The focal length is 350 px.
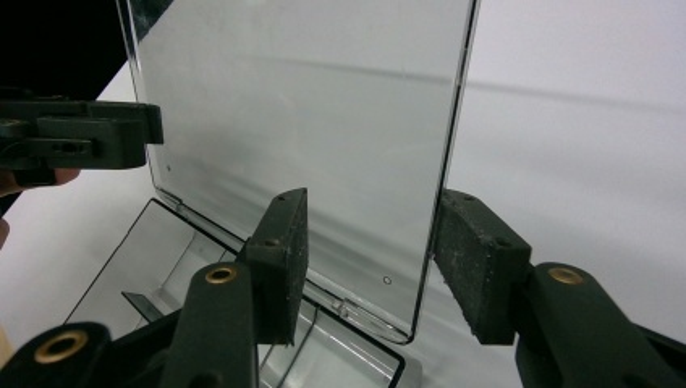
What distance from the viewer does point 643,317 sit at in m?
0.13

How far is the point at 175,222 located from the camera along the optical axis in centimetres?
23.6

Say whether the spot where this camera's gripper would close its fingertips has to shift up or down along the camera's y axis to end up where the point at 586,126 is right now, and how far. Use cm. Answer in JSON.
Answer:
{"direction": "up", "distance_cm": 4.0}

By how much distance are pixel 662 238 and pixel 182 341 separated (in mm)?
179

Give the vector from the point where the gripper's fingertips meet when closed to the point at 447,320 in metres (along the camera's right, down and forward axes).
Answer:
(0.040, 0.052, 0.049)

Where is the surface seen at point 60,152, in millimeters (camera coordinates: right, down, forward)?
(-130, -19, 161)

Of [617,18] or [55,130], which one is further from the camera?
[617,18]

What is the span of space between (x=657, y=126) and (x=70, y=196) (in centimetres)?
46.5

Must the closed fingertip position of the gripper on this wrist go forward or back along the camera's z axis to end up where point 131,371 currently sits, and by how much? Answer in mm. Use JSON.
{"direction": "back", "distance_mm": 53}

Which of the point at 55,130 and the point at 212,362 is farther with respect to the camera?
the point at 55,130

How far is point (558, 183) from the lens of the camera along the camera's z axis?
168 millimetres

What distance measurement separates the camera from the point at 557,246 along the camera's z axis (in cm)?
15.6

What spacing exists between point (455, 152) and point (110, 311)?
23.0 cm

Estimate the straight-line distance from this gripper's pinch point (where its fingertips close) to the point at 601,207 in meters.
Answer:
0.12

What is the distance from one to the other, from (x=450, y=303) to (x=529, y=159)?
0.274 feet

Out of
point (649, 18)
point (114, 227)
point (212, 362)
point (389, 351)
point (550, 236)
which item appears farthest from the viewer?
point (114, 227)

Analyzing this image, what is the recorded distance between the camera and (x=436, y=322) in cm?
16.3

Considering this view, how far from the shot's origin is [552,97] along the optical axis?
0.617 ft

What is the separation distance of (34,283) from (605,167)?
0.43 m

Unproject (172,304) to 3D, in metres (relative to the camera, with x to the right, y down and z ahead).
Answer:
(-0.113, 0.074, 0.233)

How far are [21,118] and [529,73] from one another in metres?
0.28

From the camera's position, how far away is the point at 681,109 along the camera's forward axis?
0.525ft

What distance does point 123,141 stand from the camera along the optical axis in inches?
6.56

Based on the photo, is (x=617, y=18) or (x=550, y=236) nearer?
(x=550, y=236)

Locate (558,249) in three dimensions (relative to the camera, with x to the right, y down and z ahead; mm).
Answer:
(96, 25, 155)

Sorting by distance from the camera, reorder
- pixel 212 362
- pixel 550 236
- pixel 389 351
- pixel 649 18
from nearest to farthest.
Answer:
pixel 212 362 < pixel 389 351 < pixel 550 236 < pixel 649 18

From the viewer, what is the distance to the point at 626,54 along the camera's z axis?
0.18 m
